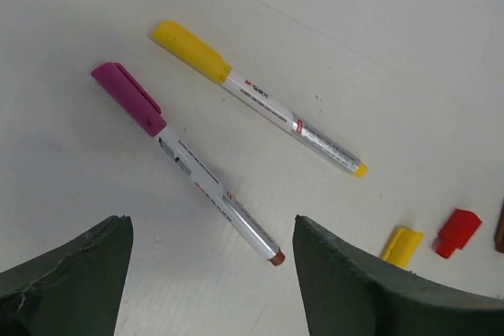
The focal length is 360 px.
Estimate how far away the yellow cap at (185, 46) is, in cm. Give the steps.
Actual span ≈ 4.2 cm
Opposite edges: (157, 26), (227, 75)
Span in pixels = √((227 − 157)² + (75 − 26)²) = 85 px
Depth = focal length × actual span ÷ span in pixels = 360 × 4.2 ÷ 85 = 17.8 cm
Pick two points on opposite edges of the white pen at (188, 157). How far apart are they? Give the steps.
Actual span ≈ 14.1 cm
Opposite edges: (102, 65), (284, 260)
Span in pixels = √((284 − 102)² + (260 − 65)²) = 267 px
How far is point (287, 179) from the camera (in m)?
0.21
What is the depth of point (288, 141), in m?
0.21
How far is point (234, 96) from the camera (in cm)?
19.6
